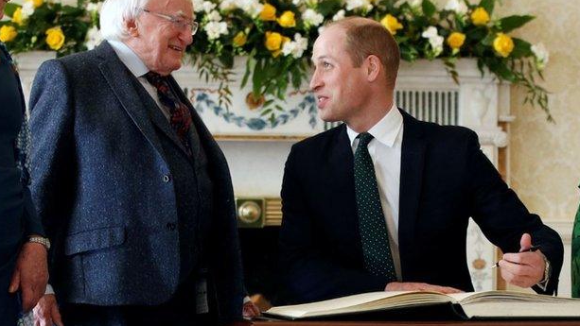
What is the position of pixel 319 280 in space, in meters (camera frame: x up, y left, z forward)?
(-0.26, -0.07, 2.40)

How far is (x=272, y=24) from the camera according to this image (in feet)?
13.5

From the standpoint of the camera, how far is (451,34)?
4123 mm

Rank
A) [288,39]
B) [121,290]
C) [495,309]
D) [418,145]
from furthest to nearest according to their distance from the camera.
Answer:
[288,39]
[418,145]
[121,290]
[495,309]

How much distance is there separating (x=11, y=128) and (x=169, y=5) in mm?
551

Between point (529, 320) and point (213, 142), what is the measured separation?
0.91 metres

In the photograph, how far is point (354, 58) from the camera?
104 inches

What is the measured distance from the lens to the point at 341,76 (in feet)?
8.62

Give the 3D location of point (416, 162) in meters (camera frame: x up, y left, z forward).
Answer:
(0.00, -0.30, 2.52)

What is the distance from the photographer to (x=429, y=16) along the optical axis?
421 cm

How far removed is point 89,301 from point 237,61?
7.10 feet

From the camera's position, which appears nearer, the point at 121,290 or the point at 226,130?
the point at 121,290

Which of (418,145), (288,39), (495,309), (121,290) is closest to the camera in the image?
(495,309)

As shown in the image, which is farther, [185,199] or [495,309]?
[185,199]

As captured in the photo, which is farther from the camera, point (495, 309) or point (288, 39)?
point (288, 39)

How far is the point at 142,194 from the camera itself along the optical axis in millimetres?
2189

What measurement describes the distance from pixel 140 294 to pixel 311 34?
213 centimetres

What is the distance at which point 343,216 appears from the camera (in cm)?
249

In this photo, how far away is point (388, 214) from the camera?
252 cm

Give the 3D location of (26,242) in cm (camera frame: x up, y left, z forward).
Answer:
(-15, 49, 199)

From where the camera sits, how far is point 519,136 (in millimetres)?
4466

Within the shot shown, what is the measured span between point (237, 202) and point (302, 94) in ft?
1.64

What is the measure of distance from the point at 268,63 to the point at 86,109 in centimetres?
191
